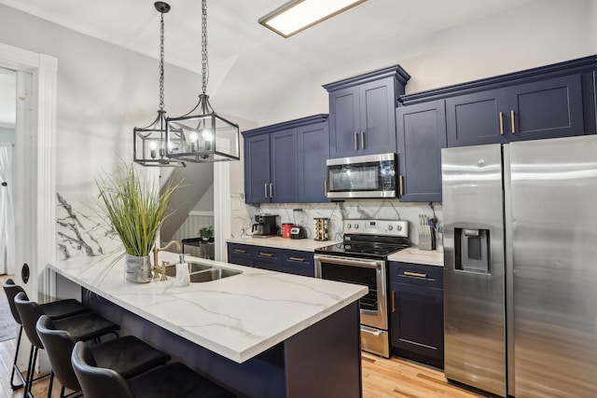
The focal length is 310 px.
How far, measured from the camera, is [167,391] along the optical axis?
1287mm

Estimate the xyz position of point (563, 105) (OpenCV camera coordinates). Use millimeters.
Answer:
(1809, -636, 2137)

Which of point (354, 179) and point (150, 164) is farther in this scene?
point (354, 179)

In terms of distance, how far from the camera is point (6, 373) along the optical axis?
98.7 inches

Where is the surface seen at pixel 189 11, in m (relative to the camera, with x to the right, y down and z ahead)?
(-0.89, -1.54, 2.58)

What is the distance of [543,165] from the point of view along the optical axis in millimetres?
1893

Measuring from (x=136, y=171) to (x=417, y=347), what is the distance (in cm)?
302

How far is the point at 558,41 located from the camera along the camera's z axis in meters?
2.47

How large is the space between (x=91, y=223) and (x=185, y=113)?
1531 mm

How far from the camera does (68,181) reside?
2.69 meters

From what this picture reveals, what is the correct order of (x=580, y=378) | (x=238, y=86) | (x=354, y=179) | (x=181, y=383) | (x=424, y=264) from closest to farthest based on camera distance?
(x=181, y=383)
(x=580, y=378)
(x=424, y=264)
(x=354, y=179)
(x=238, y=86)

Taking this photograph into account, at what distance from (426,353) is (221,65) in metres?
3.49

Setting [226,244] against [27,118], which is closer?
[27,118]

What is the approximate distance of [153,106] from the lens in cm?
325

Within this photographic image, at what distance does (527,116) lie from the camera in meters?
2.27

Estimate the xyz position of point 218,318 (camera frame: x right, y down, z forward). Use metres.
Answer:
(-0.33, 0.49, 1.29)

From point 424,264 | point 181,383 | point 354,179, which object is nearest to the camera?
point 181,383

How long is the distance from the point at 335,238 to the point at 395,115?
1523 millimetres

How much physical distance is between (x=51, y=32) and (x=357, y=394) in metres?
3.50

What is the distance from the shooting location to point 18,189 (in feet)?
8.39

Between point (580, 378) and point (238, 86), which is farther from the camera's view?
point (238, 86)

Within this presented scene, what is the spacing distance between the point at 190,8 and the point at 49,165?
67.3 inches

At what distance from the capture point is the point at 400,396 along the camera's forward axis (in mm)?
2160
